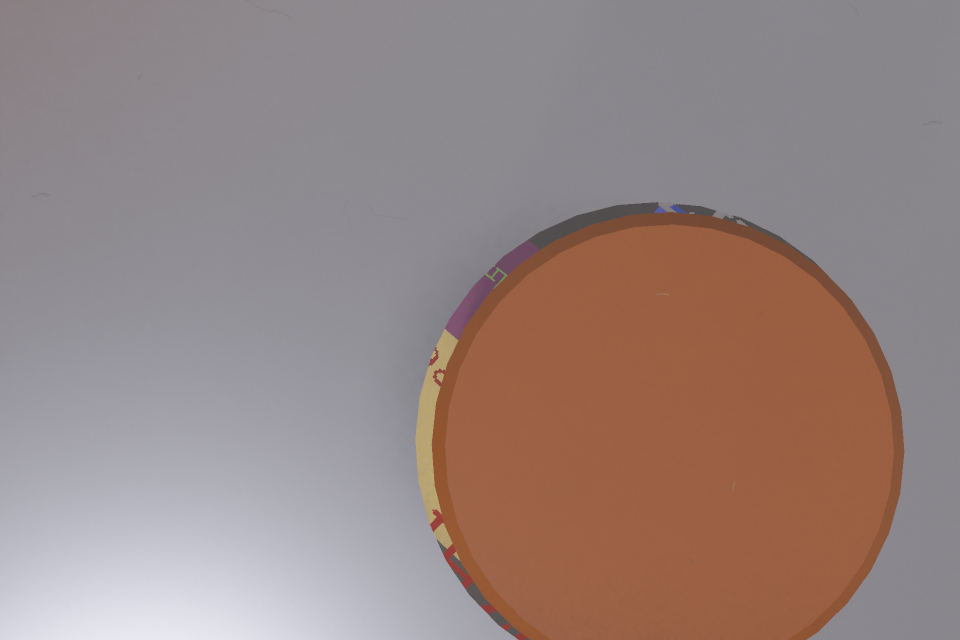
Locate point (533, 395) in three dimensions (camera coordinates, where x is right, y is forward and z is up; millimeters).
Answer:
(8, 269, -11)

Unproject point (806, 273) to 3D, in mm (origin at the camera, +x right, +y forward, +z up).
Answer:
(48, 269, 7)

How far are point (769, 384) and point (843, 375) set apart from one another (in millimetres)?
11

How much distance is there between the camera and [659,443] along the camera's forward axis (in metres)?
0.27

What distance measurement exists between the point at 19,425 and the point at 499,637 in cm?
11.4

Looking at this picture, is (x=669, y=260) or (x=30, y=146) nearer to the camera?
(x=669, y=260)

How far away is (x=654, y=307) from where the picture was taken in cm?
26.9

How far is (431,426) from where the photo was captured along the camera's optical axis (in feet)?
0.94

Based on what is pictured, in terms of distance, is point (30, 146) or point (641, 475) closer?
point (641, 475)

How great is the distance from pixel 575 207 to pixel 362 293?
0.164 feet

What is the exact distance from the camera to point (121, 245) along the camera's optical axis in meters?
0.40

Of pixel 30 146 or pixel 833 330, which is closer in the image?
pixel 833 330

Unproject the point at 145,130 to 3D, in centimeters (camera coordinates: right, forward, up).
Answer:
(-7.3, 39.9, 4.1)

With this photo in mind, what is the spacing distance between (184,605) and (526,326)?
6.21 inches

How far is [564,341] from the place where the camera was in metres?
0.27

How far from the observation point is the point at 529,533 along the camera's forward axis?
0.27 m

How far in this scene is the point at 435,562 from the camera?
1.301ft

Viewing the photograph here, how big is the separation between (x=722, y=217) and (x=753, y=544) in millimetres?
53

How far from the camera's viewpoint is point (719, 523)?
268 millimetres

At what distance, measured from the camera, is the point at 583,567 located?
0.880ft

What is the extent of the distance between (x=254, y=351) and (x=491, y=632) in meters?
0.08
